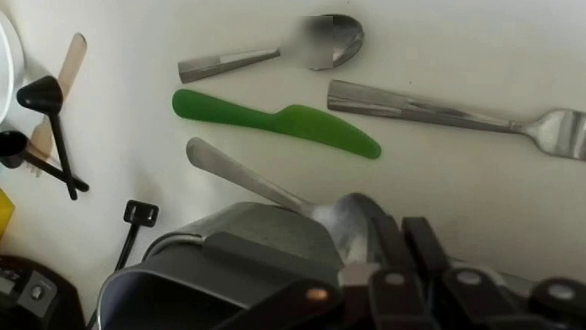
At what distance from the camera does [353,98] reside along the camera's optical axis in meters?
0.367

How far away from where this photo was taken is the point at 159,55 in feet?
1.456

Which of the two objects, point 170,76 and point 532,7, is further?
point 170,76

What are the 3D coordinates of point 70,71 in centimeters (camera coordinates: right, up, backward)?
(-19.7, 8.2, -50.0)

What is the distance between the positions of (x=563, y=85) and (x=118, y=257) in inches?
15.85

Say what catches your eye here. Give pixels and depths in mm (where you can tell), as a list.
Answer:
- shorter spoon [227, 62]: 410 mm
- long-handled spoon [334, 214]
- smooth green knife [277, 122]: 400 mm
- steel fork [433, 115]: 340 mm
- countertop [493, 13]: 314 mm

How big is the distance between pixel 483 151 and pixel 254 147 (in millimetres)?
166

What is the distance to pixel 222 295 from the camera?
0.244 m

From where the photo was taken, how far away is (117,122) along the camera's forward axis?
48.5 cm

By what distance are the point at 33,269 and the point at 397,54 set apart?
435 millimetres

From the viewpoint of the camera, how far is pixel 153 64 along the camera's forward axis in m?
0.450

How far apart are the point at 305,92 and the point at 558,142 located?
0.163m

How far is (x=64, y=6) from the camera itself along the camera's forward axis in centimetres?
48.6

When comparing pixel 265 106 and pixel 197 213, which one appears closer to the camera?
pixel 265 106

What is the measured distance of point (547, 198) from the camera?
1.047 ft

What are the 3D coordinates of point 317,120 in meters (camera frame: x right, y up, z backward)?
(0.017, 0.030, -0.383)

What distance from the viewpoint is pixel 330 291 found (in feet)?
0.395

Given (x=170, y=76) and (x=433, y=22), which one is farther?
(x=170, y=76)
